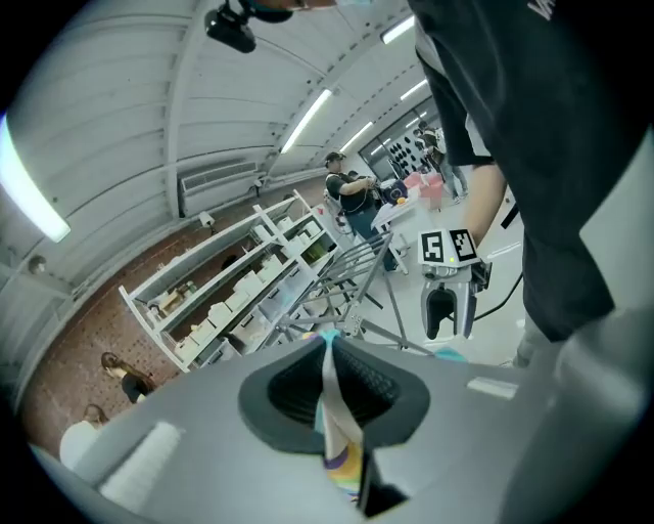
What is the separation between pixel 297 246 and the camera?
245.5 centimetres

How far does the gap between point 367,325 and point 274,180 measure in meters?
3.397

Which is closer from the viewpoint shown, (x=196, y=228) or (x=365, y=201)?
(x=365, y=201)

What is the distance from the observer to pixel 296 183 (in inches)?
155.65

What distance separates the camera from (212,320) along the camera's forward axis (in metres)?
1.344

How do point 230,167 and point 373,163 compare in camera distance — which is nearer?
point 230,167

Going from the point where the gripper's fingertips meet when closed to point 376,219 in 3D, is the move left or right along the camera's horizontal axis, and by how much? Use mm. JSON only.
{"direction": "right", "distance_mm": 599}

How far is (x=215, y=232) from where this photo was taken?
1747mm

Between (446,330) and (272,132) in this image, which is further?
(272,132)

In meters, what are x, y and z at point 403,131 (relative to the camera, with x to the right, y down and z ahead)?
(2.727, -4.584, 4.104)

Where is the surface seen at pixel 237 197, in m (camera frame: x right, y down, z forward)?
(-1.641, -1.218, 2.535)

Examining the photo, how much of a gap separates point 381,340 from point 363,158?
6.252 metres

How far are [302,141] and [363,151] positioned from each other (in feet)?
10.819

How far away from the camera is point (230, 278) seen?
6.938ft

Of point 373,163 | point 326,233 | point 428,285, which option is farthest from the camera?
point 373,163

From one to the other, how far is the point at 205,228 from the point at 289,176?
2.157m

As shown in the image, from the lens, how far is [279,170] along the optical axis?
343.4cm

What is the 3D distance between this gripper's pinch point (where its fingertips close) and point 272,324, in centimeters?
189.2

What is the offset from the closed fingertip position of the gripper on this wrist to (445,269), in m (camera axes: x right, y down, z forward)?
(0.191, -0.041, 0.109)

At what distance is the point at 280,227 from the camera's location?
7.950 ft

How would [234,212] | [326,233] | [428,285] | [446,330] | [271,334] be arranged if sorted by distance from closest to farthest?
[428,285], [446,330], [271,334], [234,212], [326,233]

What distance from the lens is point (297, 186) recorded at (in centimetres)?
392.9

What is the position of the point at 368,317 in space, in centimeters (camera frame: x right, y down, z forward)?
(49.4, 64.1, 168.0)

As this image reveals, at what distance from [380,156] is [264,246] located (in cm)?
560.6

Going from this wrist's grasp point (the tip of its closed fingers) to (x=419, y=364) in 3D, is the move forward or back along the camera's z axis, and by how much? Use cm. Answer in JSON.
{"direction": "back", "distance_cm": 4.6}

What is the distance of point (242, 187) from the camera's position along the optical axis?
243.8cm

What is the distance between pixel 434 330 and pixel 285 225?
8.061 ft
